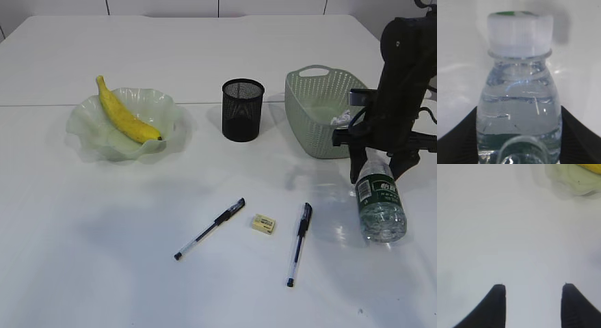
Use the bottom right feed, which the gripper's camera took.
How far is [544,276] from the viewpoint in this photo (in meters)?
0.463

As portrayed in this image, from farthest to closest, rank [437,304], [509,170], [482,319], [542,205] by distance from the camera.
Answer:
[509,170], [542,205], [437,304], [482,319]

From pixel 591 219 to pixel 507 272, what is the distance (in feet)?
0.696

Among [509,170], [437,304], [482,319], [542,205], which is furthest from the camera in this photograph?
[509,170]

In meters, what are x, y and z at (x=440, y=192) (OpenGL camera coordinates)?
(-0.195, 0.132, -0.583)

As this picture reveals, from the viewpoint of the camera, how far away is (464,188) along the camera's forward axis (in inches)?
22.73

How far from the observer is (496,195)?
555 mm

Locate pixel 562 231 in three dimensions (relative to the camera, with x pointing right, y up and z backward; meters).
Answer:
(0.095, 0.032, -0.494)

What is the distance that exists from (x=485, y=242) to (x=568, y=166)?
10.67 inches

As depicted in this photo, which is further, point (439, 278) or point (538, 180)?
point (538, 180)

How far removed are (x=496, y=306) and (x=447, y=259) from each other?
0.441m

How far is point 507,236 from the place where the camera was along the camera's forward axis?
1.671 ft

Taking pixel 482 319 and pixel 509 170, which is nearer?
pixel 482 319

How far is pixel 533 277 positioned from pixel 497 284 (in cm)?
7.6

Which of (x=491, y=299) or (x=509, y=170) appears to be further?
(x=509, y=170)

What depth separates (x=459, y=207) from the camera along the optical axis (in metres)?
0.558

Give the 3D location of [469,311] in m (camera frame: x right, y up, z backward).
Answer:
(-0.095, -0.127, -0.461)

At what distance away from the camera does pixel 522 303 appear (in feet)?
1.477

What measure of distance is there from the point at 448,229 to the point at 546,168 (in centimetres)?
26.1

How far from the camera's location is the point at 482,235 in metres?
0.519

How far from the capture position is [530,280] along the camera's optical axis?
18.28 inches

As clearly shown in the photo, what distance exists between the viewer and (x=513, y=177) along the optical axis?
0.568 m

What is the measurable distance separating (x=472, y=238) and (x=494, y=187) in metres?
0.142
